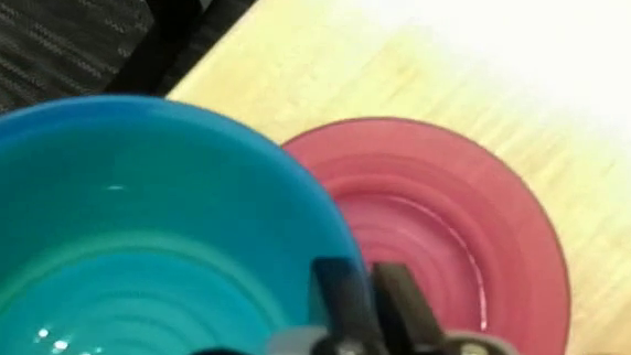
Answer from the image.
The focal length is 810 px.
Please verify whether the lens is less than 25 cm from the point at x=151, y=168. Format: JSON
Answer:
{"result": true}
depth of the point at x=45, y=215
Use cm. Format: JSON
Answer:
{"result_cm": 19.8}
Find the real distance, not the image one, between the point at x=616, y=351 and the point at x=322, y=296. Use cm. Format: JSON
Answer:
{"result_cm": 19.3}
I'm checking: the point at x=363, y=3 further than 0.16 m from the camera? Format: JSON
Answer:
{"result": true}
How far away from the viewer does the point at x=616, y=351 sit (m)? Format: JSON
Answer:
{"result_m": 0.309}
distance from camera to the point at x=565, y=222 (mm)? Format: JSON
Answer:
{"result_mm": 319}
